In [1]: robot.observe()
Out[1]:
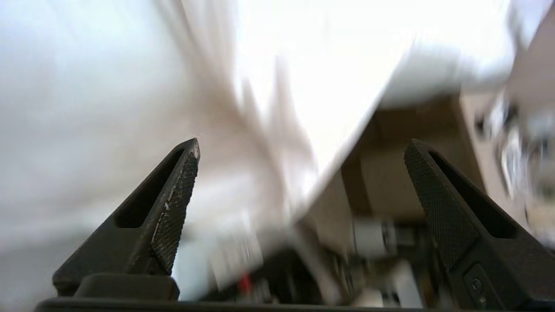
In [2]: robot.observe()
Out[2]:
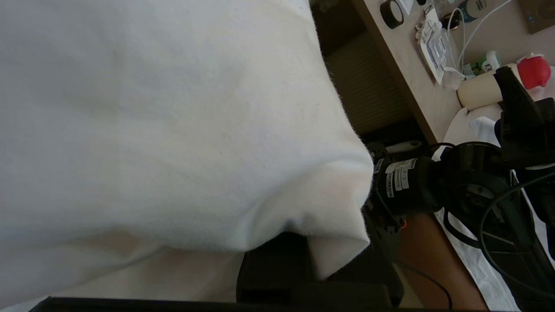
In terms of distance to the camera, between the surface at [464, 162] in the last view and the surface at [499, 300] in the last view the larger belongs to the surface at [499, 300] in the last view.
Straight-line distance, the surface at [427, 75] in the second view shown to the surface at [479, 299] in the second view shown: 0.49 meters.
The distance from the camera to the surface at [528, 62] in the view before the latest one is 0.86 meters.
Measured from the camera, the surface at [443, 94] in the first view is 0.71 meters away.
